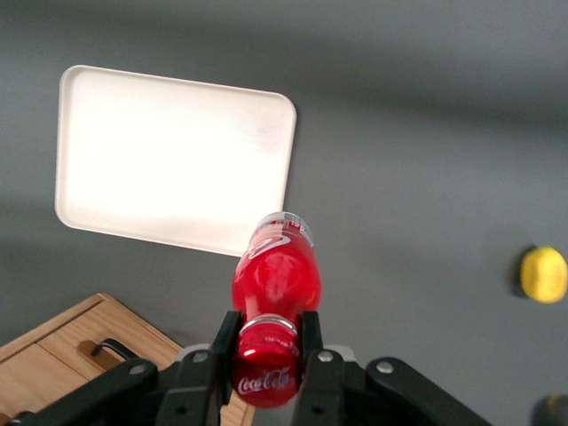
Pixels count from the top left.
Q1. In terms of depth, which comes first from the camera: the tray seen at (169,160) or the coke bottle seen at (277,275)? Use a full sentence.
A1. Weighing the tray seen at (169,160) against the coke bottle seen at (277,275) for camera distance, the nearer is the coke bottle.

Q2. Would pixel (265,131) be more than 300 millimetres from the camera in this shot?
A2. yes

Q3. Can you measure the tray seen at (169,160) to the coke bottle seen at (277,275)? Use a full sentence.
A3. The direct distance between the tray seen at (169,160) and the coke bottle seen at (277,275) works out to 453 millimetres.

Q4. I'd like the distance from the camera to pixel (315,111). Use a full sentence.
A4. The camera sees pixel (315,111) at a depth of 537 millimetres.

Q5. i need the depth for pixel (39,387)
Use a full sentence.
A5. Looking through the camera, pixel (39,387) is about 421 millimetres away.

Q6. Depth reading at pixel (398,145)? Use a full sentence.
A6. The image puts pixel (398,145) at a depth of 537 millimetres.

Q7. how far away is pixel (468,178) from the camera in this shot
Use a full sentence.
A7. From where the picture was taken, pixel (468,178) is about 538 millimetres away.

